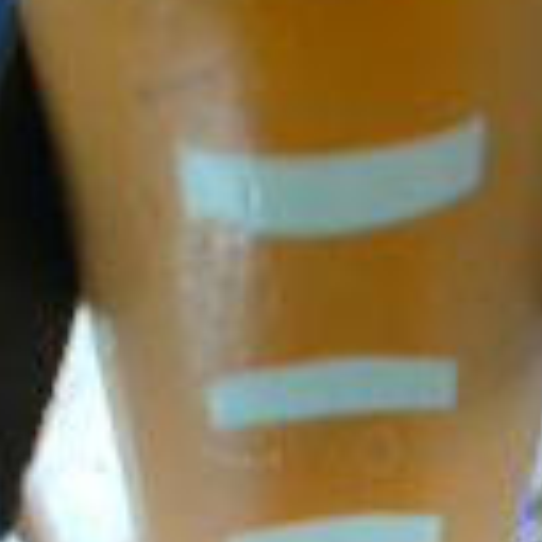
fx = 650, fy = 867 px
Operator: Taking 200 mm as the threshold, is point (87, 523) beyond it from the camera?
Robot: yes
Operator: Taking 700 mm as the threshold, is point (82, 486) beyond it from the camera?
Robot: no
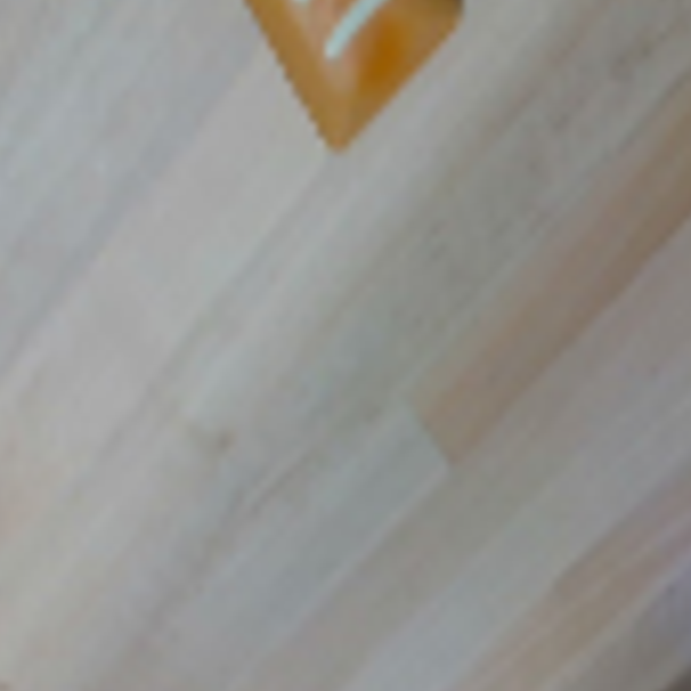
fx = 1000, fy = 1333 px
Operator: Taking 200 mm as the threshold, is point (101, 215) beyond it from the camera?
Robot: yes
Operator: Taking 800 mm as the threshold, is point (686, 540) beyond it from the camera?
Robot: no
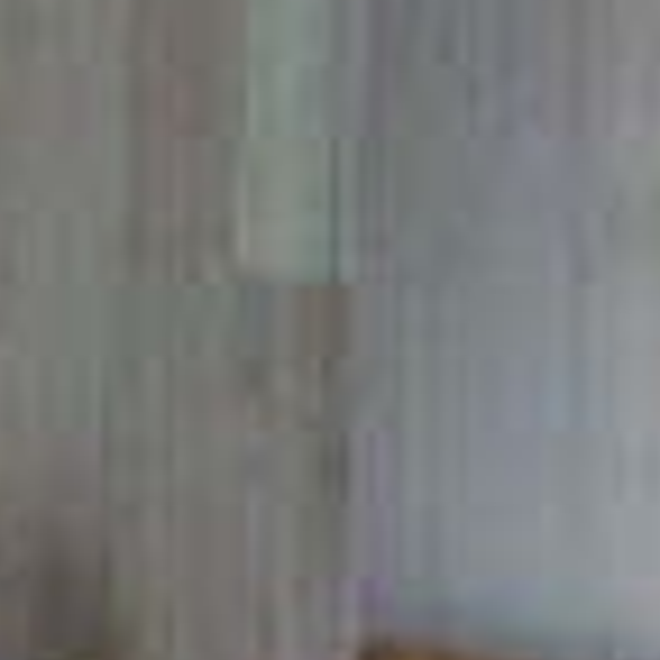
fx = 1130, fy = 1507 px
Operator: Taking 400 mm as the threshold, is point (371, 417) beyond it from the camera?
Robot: no
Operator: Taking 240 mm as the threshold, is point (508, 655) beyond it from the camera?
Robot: yes
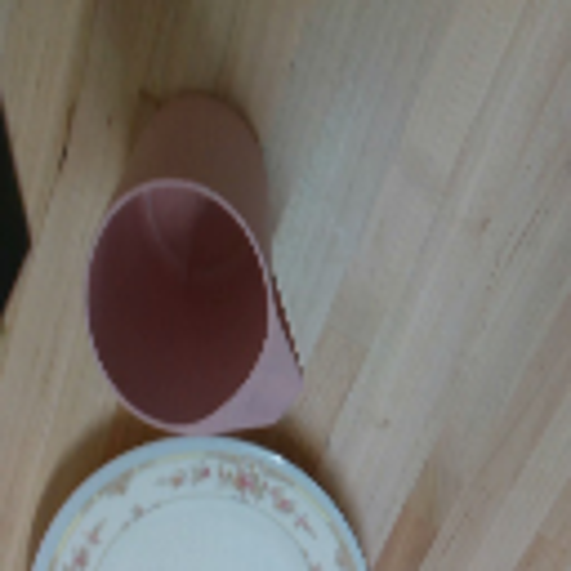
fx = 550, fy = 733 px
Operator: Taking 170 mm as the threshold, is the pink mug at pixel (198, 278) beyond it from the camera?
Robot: yes
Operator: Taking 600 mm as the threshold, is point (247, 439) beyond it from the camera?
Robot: no
